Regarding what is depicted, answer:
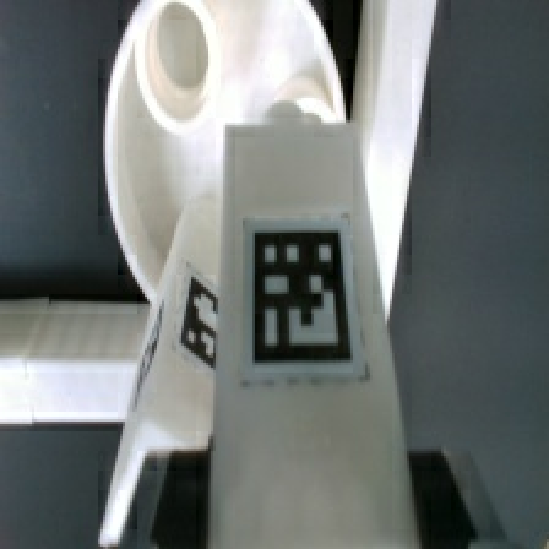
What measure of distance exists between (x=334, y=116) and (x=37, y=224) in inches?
5.78

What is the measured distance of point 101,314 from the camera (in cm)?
19.7

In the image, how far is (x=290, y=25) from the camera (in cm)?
17.1

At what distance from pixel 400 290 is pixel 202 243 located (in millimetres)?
120

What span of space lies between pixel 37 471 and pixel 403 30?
0.791 ft

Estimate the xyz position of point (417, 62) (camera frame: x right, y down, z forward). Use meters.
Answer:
(0.057, -0.048, 0.160)

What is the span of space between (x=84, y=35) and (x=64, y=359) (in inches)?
3.27

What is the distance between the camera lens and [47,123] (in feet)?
0.588

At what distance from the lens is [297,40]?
0.172 metres

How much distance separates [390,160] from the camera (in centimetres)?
17.0

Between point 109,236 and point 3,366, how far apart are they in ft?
0.184

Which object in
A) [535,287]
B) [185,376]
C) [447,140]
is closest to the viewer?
[185,376]

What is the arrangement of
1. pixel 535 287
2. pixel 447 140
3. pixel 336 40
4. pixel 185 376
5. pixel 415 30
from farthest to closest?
1. pixel 535 287
2. pixel 447 140
3. pixel 336 40
4. pixel 415 30
5. pixel 185 376

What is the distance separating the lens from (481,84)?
0.646 ft

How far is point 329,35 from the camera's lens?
0.181 metres

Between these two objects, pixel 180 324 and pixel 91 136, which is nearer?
pixel 180 324

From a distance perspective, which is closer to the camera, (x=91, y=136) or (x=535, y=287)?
(x=91, y=136)

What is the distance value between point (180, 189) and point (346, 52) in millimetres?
88

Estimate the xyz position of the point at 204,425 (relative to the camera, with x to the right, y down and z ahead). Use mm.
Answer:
(-25, 30, 133)

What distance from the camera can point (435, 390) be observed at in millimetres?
248

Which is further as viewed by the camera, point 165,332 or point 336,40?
point 336,40

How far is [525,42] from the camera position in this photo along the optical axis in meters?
0.194

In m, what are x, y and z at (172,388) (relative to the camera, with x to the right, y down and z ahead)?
(-0.036, 0.023, 0.132)
